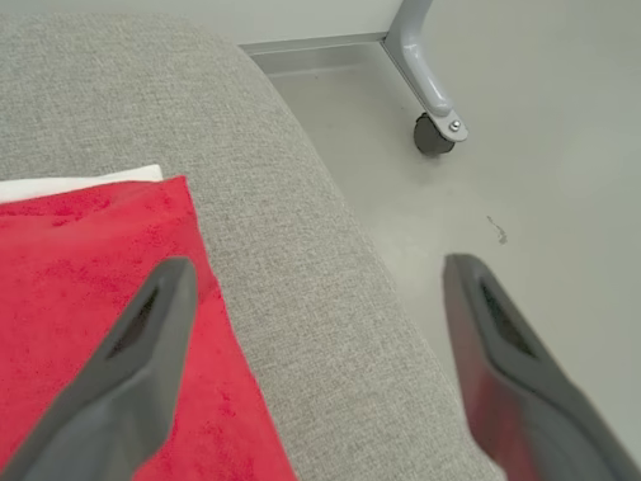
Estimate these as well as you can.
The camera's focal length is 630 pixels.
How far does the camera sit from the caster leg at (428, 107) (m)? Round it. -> About 0.89 m.
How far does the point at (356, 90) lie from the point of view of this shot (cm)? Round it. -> About 96 cm.
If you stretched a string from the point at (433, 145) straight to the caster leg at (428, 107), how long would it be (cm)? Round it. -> About 6 cm.
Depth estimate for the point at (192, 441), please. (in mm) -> About 196 mm.
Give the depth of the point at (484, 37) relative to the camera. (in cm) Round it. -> About 109 cm.
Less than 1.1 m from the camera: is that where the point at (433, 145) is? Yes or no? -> Yes.
